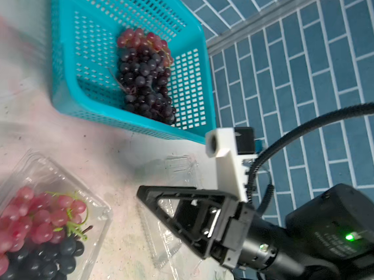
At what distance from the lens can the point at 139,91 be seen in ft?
1.403

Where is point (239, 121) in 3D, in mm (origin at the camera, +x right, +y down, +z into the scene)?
(157, -51, 802)

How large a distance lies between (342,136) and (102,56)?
610 millimetres

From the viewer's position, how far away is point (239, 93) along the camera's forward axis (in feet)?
2.655

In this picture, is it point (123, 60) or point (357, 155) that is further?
point (357, 155)

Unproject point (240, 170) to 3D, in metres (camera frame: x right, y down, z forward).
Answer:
(0.053, 0.032, 0.260)

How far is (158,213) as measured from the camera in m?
0.241

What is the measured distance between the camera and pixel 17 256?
0.577 feet

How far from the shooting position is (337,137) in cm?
68.2

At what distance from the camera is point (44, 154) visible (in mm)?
268

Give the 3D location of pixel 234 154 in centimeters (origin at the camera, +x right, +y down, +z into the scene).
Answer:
(4.7, 1.6, 26.1)

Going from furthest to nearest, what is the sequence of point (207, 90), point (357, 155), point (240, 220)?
1. point (357, 155)
2. point (207, 90)
3. point (240, 220)

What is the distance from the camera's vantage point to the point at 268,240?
0.247 metres

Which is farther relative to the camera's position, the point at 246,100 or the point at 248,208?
the point at 246,100

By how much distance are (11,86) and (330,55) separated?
743 millimetres

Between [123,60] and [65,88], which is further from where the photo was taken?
[123,60]

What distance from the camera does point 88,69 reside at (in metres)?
0.368

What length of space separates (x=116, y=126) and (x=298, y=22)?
0.613 meters

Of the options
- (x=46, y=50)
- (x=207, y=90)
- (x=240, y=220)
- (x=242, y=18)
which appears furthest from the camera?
(x=242, y=18)

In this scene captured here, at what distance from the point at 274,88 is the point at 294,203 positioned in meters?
0.317

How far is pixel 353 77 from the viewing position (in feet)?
2.235

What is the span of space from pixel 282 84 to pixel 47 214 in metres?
0.715

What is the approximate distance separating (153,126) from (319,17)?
62.2 cm
